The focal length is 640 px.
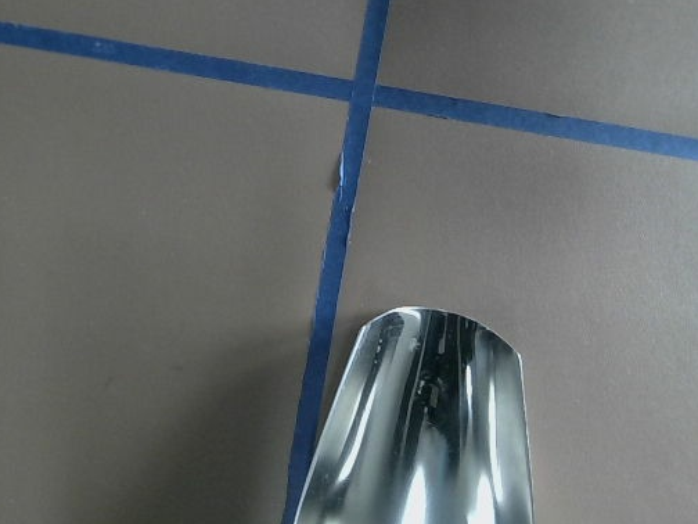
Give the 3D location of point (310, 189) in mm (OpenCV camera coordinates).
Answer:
(-17, -33, 294)

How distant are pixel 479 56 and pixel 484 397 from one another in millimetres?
154

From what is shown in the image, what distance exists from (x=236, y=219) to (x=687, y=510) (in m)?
0.25

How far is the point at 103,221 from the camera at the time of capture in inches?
11.55

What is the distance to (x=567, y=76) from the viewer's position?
11.64 inches

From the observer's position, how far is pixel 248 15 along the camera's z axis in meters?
0.30

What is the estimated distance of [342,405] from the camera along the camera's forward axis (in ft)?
0.90

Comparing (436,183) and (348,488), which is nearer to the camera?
(348,488)

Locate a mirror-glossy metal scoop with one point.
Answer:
(416, 509)

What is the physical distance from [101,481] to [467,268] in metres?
0.19

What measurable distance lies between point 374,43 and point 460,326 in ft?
0.44

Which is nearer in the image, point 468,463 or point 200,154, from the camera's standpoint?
point 468,463

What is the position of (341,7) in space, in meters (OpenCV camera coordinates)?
(-0.003, -0.116, 0.297)

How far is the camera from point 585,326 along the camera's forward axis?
292mm

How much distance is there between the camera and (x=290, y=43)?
11.65 inches

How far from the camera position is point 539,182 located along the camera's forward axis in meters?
0.29

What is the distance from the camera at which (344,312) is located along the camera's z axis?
292mm
